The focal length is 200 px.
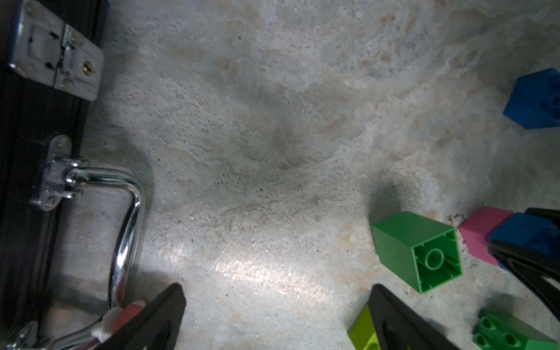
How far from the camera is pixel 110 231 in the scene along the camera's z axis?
0.426ft

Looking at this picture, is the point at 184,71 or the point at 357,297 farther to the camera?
the point at 357,297

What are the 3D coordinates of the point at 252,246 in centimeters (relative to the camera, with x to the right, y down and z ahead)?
(-1.8, 4.7, 14.6)

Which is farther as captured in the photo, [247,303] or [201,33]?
[247,303]

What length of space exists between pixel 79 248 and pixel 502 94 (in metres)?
0.34

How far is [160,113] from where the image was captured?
128mm

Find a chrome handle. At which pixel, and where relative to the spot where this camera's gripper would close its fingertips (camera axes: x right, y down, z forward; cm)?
[130, 213], offset (-9.0, -3.0, 2.6)

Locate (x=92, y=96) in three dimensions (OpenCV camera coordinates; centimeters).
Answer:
(-10.0, -4.2, 10.7)

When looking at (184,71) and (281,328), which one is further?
(281,328)

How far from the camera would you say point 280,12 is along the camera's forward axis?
5.23 inches

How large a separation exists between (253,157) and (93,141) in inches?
3.94

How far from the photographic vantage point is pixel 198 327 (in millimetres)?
146

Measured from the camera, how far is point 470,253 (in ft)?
0.58

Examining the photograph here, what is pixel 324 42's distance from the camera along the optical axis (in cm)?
13.9

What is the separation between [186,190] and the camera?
0.442ft

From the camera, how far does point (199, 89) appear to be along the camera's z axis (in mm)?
130

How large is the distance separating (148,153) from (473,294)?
0.30 m

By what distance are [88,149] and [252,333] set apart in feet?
0.54
